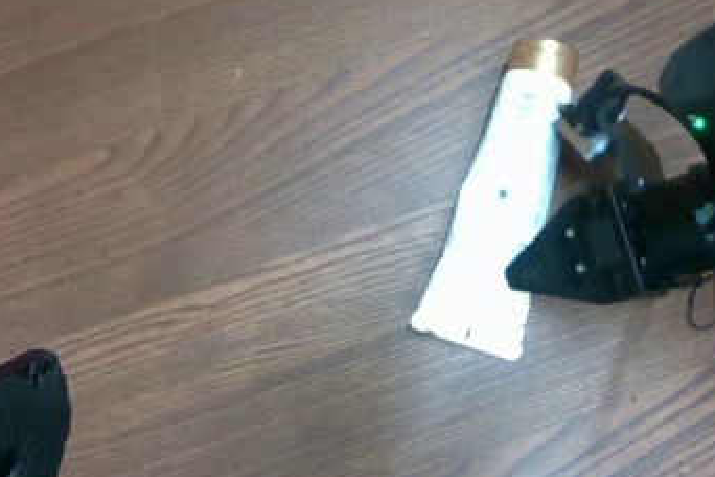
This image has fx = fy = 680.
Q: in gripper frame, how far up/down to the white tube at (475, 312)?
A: You'd move 223 mm down.
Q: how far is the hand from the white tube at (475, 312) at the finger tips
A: I estimate 367 mm.
